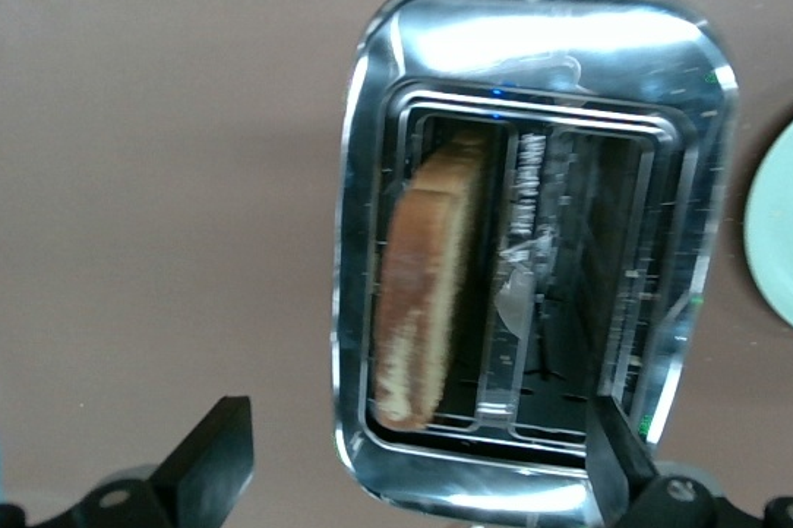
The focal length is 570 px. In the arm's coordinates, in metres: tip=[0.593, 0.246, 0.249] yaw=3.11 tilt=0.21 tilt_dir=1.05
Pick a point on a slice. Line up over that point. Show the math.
Slice: pixel (425, 271)
Spot straight below the gripper: (438, 341)
Offset right in the picture: about -0.003 m
Offset up in the picture: about 0.029 m
Picture right, in the arm's axes = (cos(yaw), sin(yaw)) = (cos(3.11), sin(3.11)) = (-1.000, 0.032)
Picture up, in the arm's axes = (-sin(yaw), cos(yaw)) = (-0.032, -1.000)
Move = offset right * picture right + offset up * picture up = -0.003 * (-1.000, 0.032) + 0.029 * (-0.032, -1.000) = (0.002, -0.029) m
Target = tip + move = (0.593, 0.246) + (0.002, -0.029) = (0.595, 0.217) m
Length of the move = sqrt(0.002^2 + (-0.029)^2) = 0.029 m
Lined up before the move (within 0.02 m)? 0.029 >= 0.02, so no
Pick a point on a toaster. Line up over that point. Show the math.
Toaster: pixel (596, 88)
Spot straight below the gripper: (438, 341)
Offset right in the picture: about 0.056 m
Offset up in the picture: about 0.084 m
Picture right, in the arm's axes = (cos(yaw), sin(yaw)) = (cos(3.11), sin(3.11)) = (-1.000, 0.032)
Picture up, in the arm's axes = (-sin(yaw), cos(yaw)) = (-0.032, -1.000)
Move = offset right * picture right + offset up * picture up = 0.056 * (-1.000, 0.032) + 0.084 * (-0.032, -1.000) = (-0.059, -0.082) m
Target = tip + move = (0.593, 0.246) + (-0.059, -0.082) = (0.534, 0.164) m
Length of the move = sqrt((-0.059)^2 + (-0.082)^2) = 0.101 m
Lined up before the move (within 0.02 m)? 0.101 >= 0.02, so no
